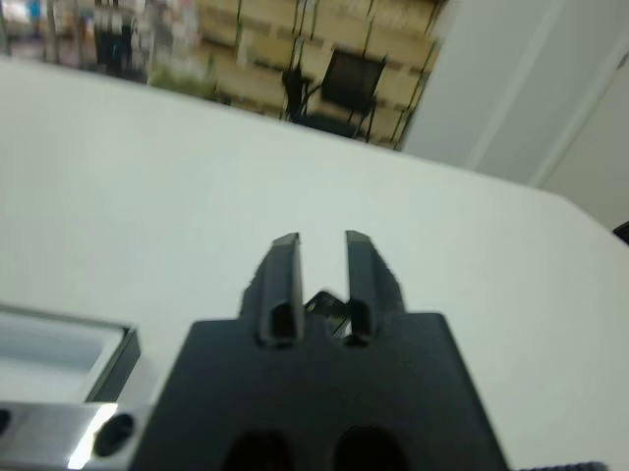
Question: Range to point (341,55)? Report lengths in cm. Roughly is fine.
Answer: 225

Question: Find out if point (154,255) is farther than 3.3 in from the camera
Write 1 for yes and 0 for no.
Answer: 1

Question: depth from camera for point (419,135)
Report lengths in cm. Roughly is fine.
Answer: 257

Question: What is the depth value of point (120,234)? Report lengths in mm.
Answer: 214

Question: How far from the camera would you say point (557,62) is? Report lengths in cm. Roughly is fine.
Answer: 210

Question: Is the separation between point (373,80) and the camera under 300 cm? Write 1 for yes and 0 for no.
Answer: 1

